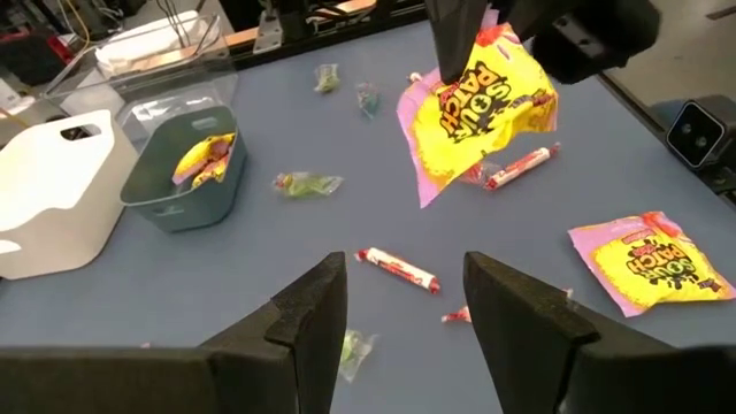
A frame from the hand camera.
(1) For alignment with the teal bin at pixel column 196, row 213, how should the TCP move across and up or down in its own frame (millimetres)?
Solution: left: 191 mm and down: 77 mm
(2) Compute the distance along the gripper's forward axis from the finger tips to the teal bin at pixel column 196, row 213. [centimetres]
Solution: 26.1 cm
